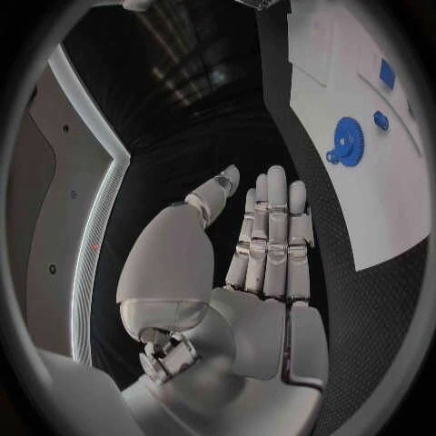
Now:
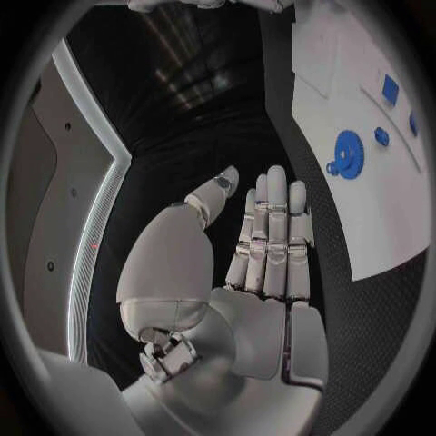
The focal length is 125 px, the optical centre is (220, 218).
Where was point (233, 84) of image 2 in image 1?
[232, 79]
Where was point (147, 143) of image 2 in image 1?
[146, 141]
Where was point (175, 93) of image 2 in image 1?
[173, 90]
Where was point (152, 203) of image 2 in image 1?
[152, 202]
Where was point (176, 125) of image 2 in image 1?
[174, 122]
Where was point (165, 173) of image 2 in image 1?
[165, 171]
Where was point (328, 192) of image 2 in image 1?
[329, 181]
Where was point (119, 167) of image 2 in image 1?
[118, 167]
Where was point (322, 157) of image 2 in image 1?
[321, 146]
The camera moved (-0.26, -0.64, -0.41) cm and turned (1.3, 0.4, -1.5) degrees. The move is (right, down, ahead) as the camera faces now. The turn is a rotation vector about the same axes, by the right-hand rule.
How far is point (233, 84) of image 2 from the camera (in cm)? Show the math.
Same point in image 1: (232, 79)
Lens distortion: too large to triangulate
Depth by eye ~ 86.1 cm
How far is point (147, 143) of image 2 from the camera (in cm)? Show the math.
Same point in image 1: (146, 141)
Lens distortion: too large to triangulate
Depth by eye ~ 137.9 cm
